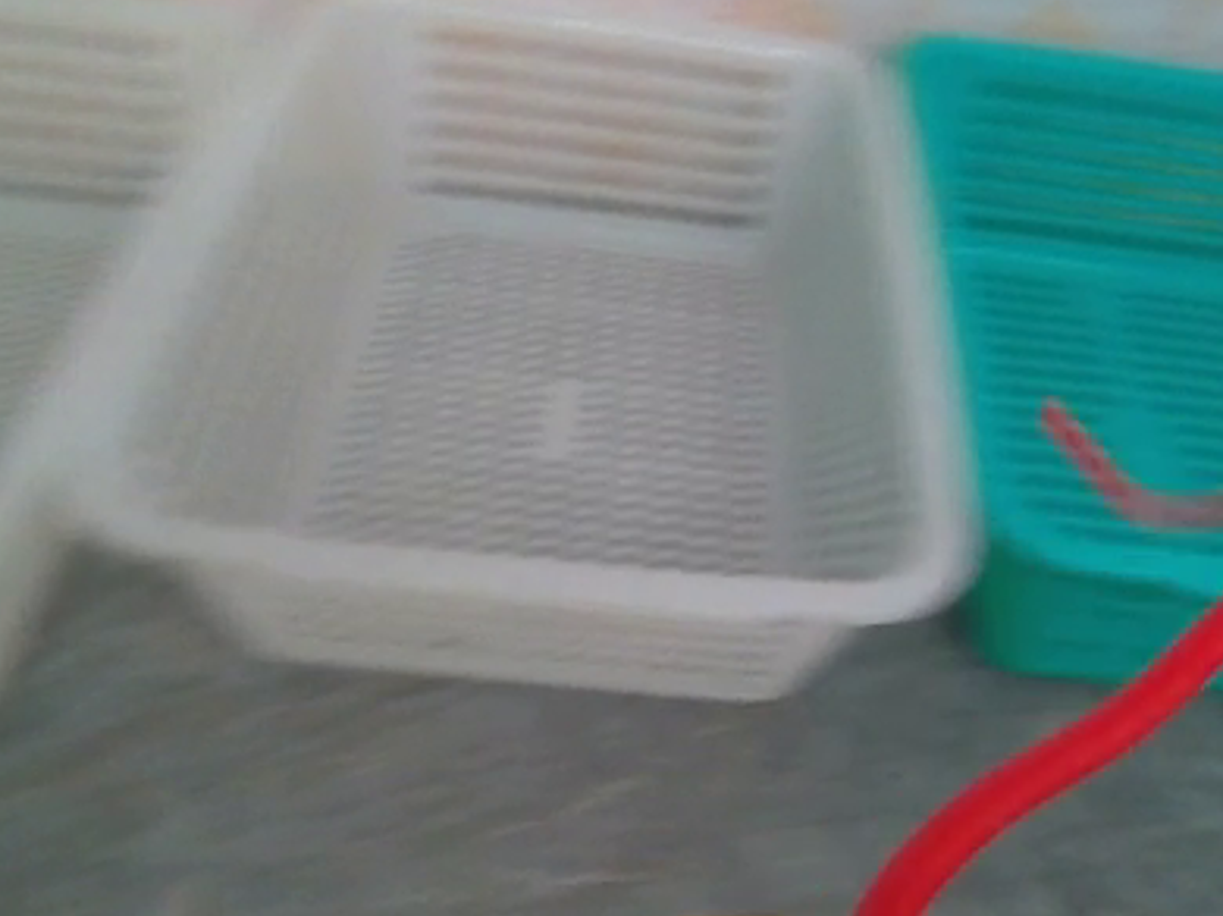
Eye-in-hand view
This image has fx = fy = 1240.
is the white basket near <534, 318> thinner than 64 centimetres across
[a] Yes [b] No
a
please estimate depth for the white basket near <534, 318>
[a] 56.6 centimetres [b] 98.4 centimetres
a
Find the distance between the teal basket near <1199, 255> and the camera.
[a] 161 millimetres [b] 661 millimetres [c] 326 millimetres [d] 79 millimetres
b
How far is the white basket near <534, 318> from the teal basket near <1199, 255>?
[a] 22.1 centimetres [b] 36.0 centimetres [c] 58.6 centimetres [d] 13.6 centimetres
b
